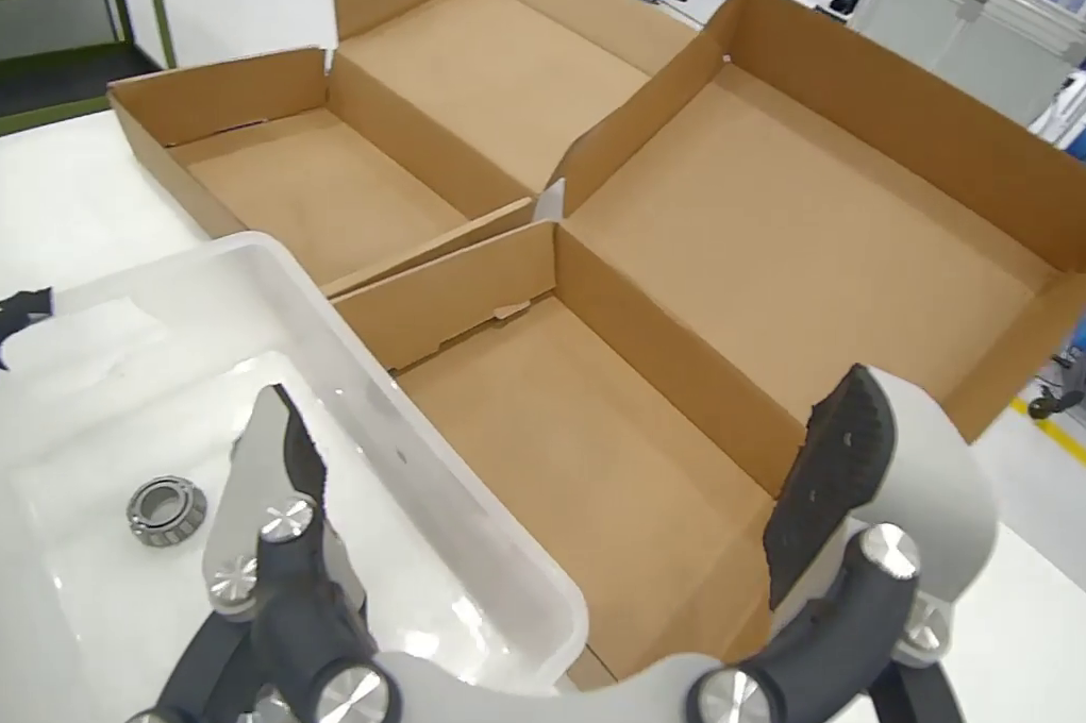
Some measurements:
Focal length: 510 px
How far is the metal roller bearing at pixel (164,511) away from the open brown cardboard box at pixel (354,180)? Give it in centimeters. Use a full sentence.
The straight-line distance between the metal roller bearing at pixel (164,511) and the open brown cardboard box at pixel (354,180) is 34.2 centimetres.
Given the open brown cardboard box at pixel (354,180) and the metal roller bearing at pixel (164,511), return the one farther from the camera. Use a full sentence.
Of the pair the open brown cardboard box at pixel (354,180) and the metal roller bearing at pixel (164,511), the one farther out is the open brown cardboard box.
